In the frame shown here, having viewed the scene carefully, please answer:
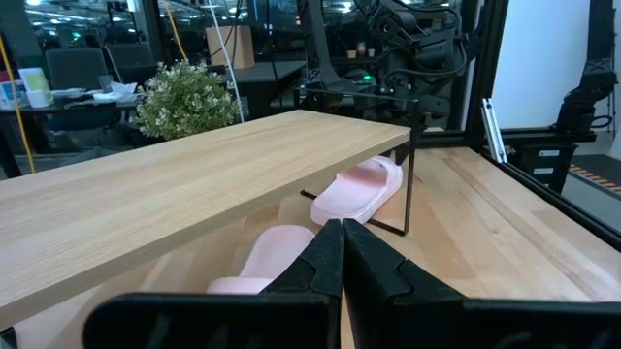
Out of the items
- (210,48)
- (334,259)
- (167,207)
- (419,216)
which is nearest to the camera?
(334,259)

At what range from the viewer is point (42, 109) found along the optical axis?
194.3cm

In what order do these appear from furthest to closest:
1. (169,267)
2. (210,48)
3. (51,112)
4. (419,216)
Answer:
(51,112) > (210,48) > (419,216) > (169,267)

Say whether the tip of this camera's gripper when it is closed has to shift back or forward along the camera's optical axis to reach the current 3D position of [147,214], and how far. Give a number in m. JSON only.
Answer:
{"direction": "forward", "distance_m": 0.099}

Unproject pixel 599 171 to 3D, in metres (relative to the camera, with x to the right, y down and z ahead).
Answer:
(2.164, -0.050, 2.356)

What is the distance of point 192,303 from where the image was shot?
0.035 m

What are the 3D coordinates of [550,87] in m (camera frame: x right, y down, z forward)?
(0.570, -0.216, 0.747)

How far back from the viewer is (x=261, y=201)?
232 millimetres

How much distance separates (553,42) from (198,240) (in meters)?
0.850

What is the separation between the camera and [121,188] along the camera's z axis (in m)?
0.249

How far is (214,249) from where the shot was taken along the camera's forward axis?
41.8 centimetres

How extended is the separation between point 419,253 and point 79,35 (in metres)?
3.589

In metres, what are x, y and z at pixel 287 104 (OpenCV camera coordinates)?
(-0.086, -0.246, 1.052)

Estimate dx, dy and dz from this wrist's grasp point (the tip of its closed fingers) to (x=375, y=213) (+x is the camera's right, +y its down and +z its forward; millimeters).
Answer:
(84, 36, 372)

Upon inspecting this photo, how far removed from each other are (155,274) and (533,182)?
2.006 ft

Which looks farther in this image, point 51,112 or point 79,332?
point 51,112

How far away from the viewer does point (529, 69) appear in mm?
719

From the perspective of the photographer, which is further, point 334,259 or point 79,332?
point 79,332

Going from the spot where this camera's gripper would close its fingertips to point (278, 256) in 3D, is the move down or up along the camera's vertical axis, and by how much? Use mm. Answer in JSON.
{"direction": "down", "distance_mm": 64}

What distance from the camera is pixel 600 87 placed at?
68.6cm

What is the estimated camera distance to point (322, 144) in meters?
0.330

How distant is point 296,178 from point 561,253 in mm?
348

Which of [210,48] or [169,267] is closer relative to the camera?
[169,267]

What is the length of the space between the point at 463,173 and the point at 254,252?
0.455 metres

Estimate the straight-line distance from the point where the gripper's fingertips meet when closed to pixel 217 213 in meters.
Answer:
0.122

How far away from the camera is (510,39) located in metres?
0.681

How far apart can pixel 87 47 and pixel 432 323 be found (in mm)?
3587
